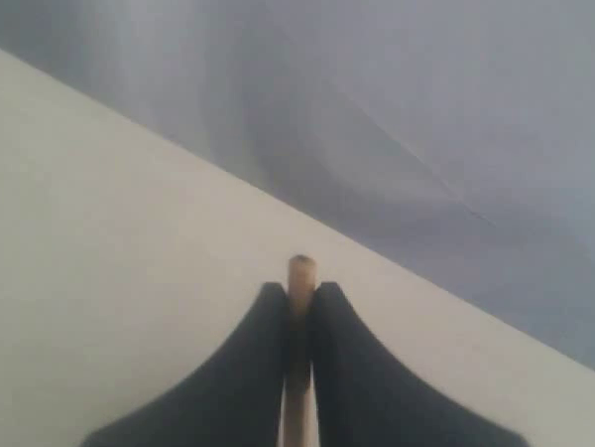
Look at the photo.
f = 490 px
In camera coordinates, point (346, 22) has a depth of 52.0 centimeters.
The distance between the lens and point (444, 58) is 53.4 centimeters.
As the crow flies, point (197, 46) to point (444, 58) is 28.3 centimeters.
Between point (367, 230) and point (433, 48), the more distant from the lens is point (367, 230).
